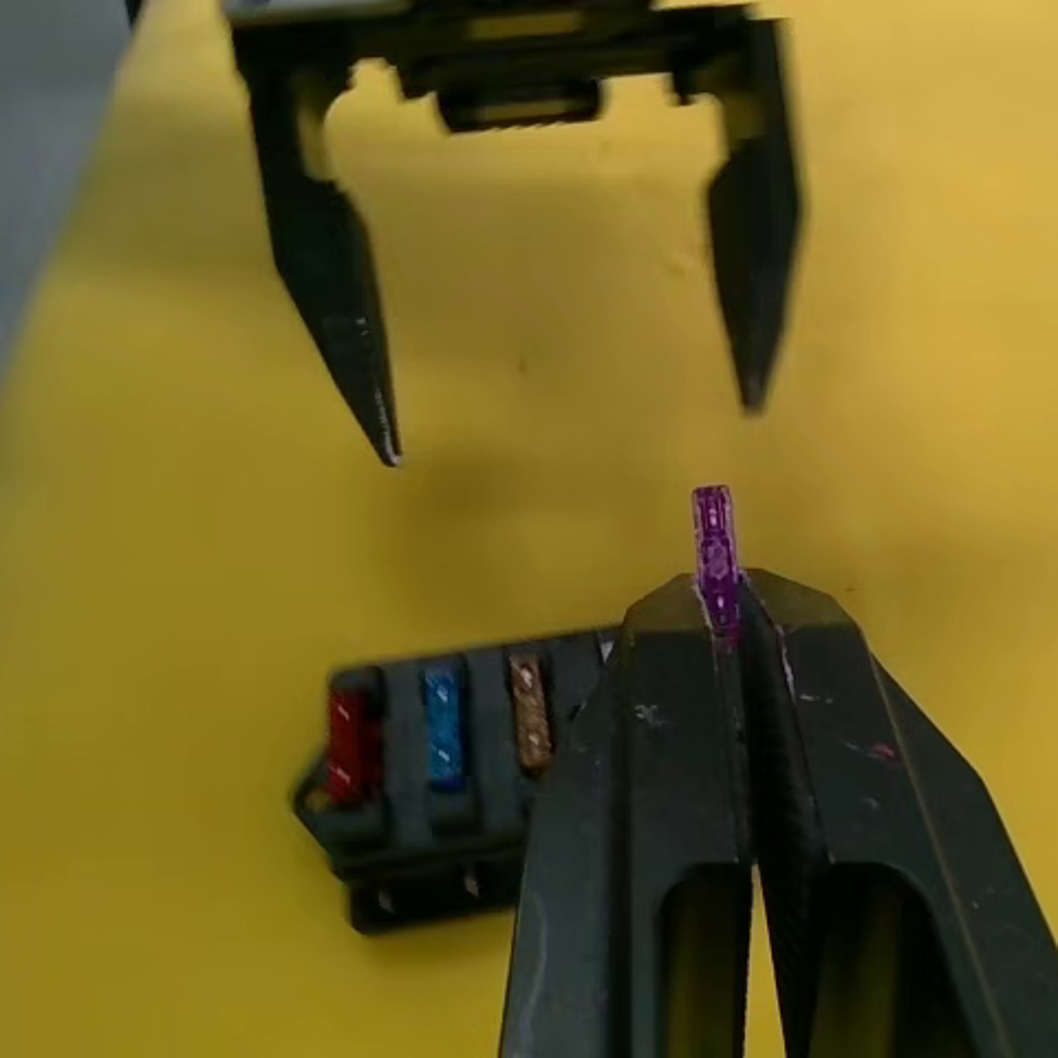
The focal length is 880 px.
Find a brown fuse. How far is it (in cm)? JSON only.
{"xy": [527, 688], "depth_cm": 15.0}
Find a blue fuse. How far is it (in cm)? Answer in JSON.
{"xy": [439, 682], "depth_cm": 15.1}
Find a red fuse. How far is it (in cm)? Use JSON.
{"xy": [358, 737], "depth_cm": 14.6}
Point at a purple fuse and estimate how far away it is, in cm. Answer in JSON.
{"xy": [719, 571], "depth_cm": 9.5}
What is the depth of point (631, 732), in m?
0.07
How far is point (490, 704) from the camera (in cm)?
15.4
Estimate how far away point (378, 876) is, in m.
0.15
